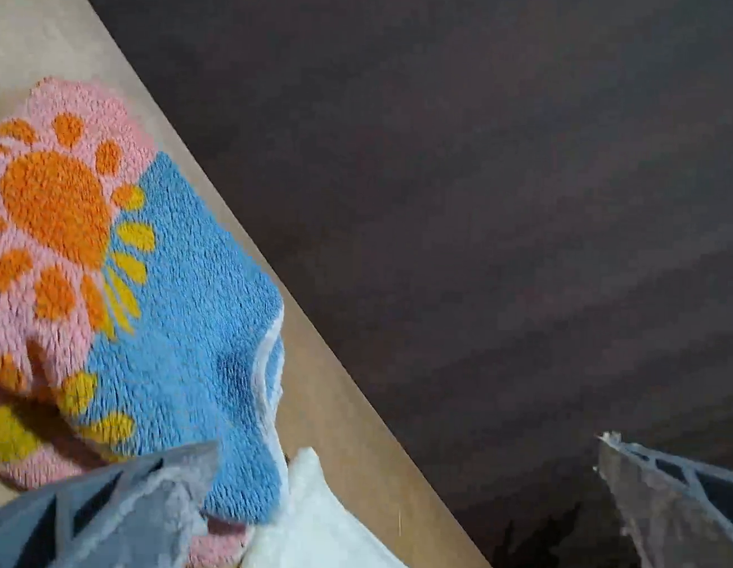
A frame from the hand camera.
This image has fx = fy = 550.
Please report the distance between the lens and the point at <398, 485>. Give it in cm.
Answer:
Close to 48.9 centimeters.
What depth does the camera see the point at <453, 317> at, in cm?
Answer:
Estimated at 105.1 centimeters.
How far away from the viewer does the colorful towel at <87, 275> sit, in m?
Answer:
Roughly 0.183 meters.
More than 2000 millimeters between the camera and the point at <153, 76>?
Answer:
No.
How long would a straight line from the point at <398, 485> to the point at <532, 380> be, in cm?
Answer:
They're about 68.6 centimeters apart.
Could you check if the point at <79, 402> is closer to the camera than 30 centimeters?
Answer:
Yes.
